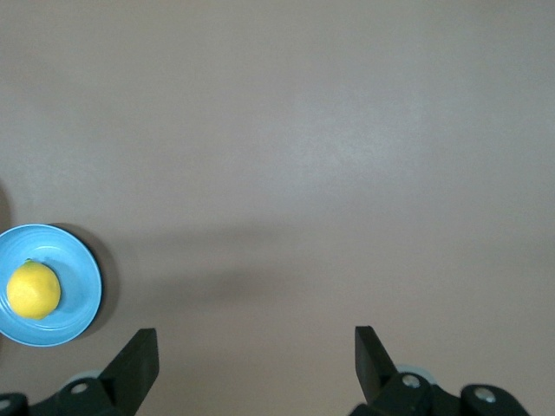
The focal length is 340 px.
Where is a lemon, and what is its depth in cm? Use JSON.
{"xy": [33, 290], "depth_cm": 49.1}
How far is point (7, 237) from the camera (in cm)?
52.4
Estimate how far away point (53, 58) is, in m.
0.523
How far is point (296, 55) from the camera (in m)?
0.514
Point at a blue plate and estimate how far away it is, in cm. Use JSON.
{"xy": [47, 244], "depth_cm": 54.0}
